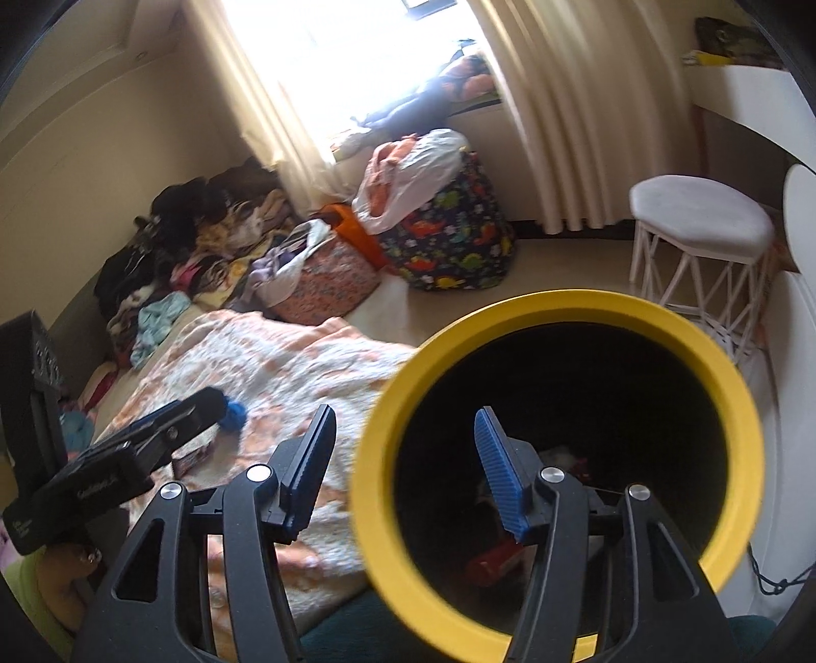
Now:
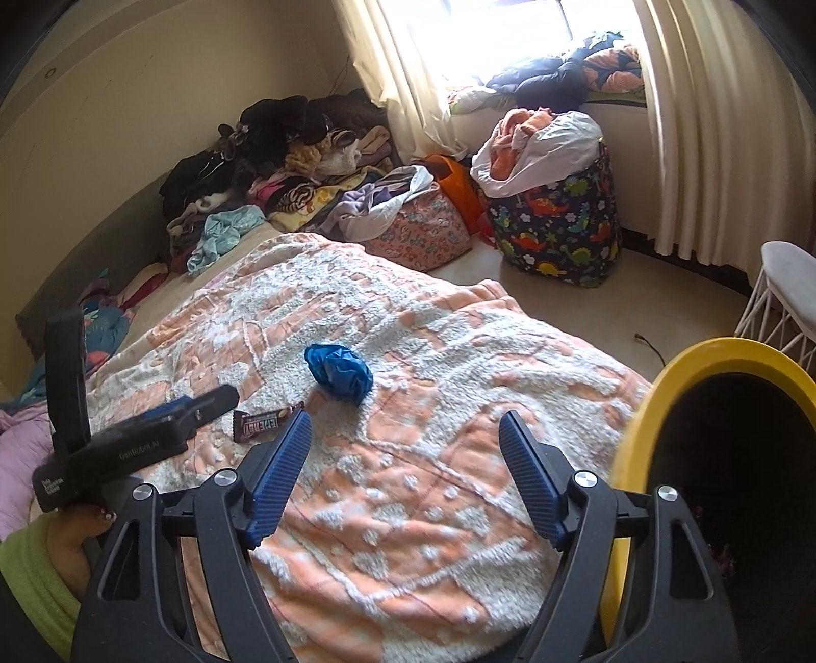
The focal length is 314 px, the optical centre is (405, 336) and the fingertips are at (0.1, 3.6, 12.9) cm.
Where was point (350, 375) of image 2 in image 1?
[227, 413]
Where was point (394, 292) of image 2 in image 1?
[266, 347]
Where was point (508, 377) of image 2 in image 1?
[326, 389]
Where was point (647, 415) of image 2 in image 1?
[391, 392]
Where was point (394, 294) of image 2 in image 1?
[266, 349]
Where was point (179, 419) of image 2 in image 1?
[137, 447]
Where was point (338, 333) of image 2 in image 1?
[230, 388]
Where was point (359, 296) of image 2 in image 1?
[243, 356]
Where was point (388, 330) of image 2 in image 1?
[258, 377]
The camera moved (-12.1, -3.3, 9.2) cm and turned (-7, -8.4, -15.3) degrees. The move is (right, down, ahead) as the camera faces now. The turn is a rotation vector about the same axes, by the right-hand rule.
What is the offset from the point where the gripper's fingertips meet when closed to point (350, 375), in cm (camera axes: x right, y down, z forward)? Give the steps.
Match in image 1: (227, 413)
Lens distortion: too large to triangulate
Estimated depth: about 24.2 cm
Right of the camera = (x - centre x) * depth / focal length = (350 - 405) * 24.2 / 314 = -4.2 cm
Down from the camera = (y - centre y) * depth / focal length = (375 - 336) * 24.2 / 314 = 3.0 cm
Offset = (right, down, depth) - fingertips = (-4.2, 3.0, 24.2) - (0.1, 3.6, 12.9) = (-4.3, -0.6, 11.3) cm
Between the fingers? no
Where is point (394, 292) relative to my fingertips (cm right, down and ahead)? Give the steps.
Match in image 1: (266, 347)
Lens distortion: too large to triangulate
Estimated depth: about 36.6 cm
Right of the camera = (x - centre x) * depth / focal length = (394 - 405) * 36.6 / 314 = -1.3 cm
Down from the camera = (y - centre y) * depth / focal length = (292 - 336) * 36.6 / 314 = -5.1 cm
Offset = (right, down, depth) - fingertips = (-1.3, -5.1, 36.6) - (0.1, 3.6, 12.9) = (-1.4, -8.7, 23.7) cm
Between the fingers? no
